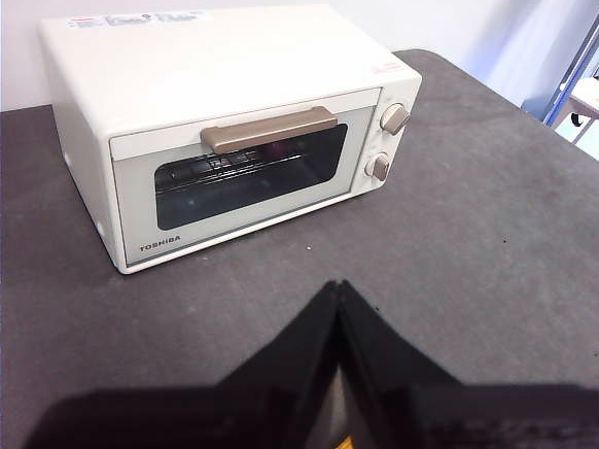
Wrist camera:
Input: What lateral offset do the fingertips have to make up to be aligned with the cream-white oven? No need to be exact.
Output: left: 11 centimetres
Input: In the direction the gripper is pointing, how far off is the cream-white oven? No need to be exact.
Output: 31 centimetres
